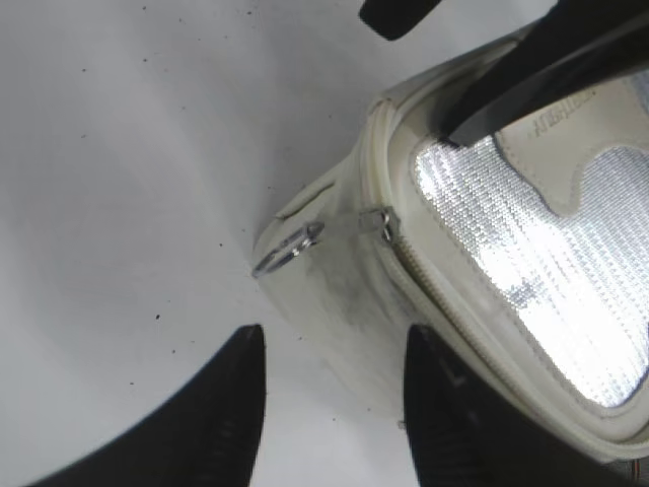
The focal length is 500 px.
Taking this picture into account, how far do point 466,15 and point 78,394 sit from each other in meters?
0.348

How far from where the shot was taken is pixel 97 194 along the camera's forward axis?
241mm

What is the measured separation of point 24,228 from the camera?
0.226 m

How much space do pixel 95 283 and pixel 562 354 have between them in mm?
197

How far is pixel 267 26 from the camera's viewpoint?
0.299 m

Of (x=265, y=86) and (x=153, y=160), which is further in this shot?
(x=265, y=86)

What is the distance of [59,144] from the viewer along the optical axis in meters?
0.239

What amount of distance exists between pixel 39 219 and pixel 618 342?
24.3 cm

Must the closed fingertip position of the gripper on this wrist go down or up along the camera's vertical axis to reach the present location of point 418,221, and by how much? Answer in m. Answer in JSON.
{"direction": "up", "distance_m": 0.037}

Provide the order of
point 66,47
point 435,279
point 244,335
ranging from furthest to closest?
point 66,47, point 435,279, point 244,335

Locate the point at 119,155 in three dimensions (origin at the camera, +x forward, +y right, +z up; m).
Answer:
(0.249, -0.102, 0.035)

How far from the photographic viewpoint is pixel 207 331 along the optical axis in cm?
24.8

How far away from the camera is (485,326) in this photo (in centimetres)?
15.0

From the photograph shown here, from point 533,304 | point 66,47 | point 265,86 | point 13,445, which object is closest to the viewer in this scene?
point 533,304

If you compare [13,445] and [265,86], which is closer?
[13,445]

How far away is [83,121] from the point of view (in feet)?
0.805

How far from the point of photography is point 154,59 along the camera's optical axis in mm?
266

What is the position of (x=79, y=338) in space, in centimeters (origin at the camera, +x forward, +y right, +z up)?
(22.5, -11.0, -5.0)

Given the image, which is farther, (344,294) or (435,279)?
(344,294)

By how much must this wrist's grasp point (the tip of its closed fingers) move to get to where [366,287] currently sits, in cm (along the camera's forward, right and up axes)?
(4.1, 1.1, 1.6)

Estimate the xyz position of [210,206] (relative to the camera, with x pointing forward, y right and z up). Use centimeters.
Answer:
(26.2, -6.0, 1.1)

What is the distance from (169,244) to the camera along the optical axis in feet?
0.820

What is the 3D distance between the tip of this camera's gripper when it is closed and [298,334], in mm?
151

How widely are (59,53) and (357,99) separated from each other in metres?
0.166

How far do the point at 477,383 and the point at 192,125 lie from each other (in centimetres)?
21.9

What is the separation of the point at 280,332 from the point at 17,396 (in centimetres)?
11.9

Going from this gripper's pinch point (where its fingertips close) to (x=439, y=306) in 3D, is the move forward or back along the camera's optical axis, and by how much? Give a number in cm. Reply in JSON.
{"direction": "forward", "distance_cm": 2.2}
